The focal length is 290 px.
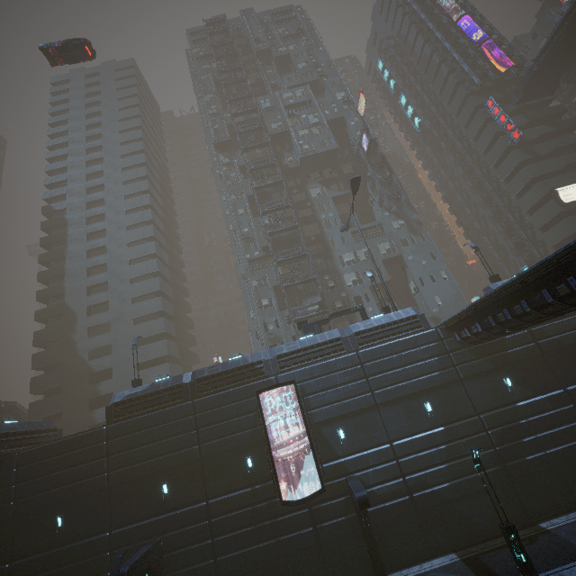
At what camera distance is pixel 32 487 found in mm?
18469

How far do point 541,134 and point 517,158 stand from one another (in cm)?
630

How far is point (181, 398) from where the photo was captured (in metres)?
20.5

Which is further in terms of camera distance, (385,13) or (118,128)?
(385,13)

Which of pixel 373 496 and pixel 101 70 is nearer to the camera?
pixel 373 496

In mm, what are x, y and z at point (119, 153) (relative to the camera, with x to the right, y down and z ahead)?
(-28711, -22892, 49000)

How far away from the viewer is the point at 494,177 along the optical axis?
44469 mm

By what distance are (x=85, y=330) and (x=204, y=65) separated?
5422 centimetres

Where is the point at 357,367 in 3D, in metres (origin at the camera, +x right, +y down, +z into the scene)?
(4.85, 5.54, 20.03)

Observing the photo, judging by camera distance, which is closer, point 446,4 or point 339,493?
point 339,493

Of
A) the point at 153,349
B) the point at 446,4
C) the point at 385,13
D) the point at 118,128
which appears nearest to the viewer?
the point at 153,349

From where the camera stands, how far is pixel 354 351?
68.5 feet

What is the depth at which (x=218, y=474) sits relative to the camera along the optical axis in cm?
1831

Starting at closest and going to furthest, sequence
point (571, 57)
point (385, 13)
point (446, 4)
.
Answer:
1. point (571, 57)
2. point (446, 4)
3. point (385, 13)

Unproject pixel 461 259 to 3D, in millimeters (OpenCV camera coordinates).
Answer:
(39139, -6405, 65062)

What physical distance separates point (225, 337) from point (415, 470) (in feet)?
182

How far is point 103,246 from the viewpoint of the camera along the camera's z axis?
42.2 metres

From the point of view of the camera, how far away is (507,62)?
4453 centimetres

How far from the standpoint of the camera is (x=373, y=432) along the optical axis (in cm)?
1867

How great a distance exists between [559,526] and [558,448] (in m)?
4.07

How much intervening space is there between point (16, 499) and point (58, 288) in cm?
2928

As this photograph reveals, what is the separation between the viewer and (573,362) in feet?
64.1

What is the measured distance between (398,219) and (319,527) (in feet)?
120
